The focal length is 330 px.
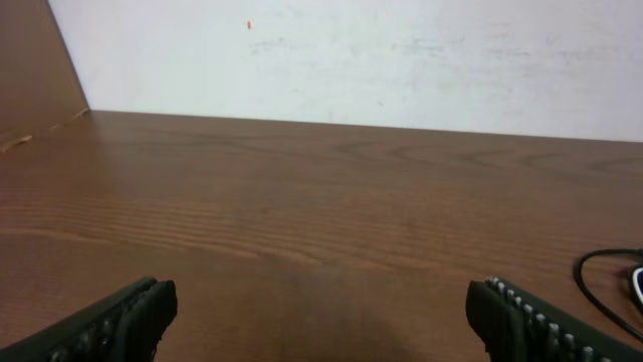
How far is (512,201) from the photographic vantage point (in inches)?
16.52

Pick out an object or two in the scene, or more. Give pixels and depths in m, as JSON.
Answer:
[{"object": "white wall", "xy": [351, 60], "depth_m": 0.556}, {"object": "brown side panel", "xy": [36, 69], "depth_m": 0.552}]

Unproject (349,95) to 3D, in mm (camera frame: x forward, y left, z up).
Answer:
(588, -45, 155)

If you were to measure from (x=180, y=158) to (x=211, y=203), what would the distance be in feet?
0.457

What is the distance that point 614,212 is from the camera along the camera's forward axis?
15.87 inches

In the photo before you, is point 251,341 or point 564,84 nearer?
point 251,341

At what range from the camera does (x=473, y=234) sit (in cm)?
36.4

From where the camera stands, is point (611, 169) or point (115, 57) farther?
point (115, 57)

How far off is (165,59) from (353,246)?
499 mm

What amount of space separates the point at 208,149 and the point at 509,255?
1.453 feet

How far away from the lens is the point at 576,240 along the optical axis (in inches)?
14.15

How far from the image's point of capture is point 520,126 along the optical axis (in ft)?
1.913

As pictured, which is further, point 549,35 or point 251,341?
point 549,35

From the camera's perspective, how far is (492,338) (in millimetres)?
83

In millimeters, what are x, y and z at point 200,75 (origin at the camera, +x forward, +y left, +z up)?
(600, 228, 194)

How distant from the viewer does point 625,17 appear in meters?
0.482

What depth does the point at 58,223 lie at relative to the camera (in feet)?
1.207

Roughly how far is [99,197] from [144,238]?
116mm
